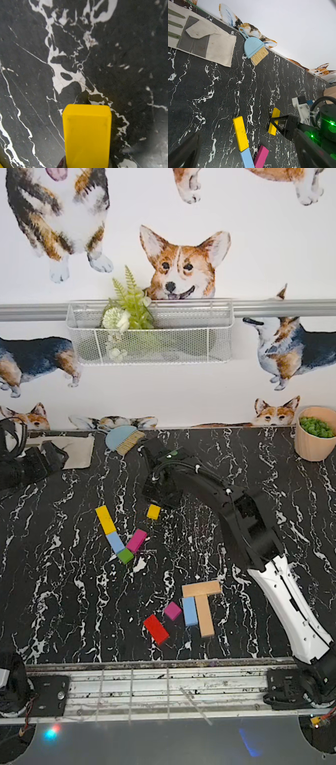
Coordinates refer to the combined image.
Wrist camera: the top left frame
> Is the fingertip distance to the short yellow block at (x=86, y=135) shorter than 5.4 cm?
Yes.
